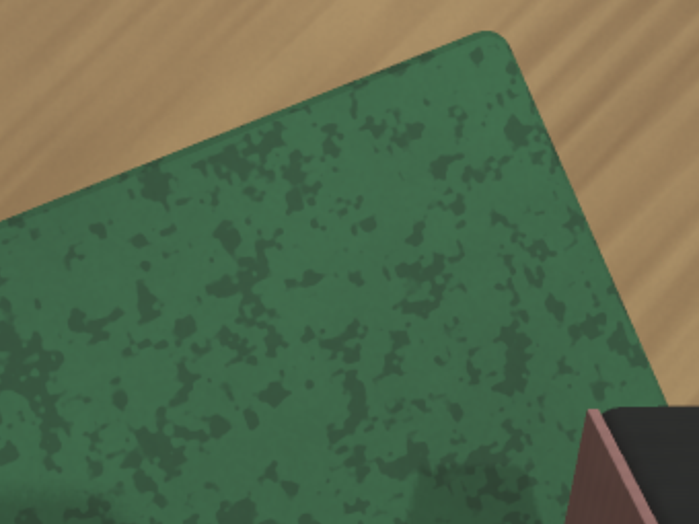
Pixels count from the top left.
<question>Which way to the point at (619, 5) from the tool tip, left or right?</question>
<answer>I'd say right.</answer>
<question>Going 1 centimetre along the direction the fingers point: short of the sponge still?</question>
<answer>Yes.</answer>
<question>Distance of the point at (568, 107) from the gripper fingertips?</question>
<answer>The gap is 9.5 centimetres.</answer>
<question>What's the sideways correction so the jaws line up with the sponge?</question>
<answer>Maybe 0.2 centimetres to the right.</answer>
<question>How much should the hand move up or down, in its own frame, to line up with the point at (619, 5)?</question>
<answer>Jog 1.9 centimetres up.</answer>
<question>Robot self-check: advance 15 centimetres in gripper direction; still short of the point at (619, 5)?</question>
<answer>No.</answer>
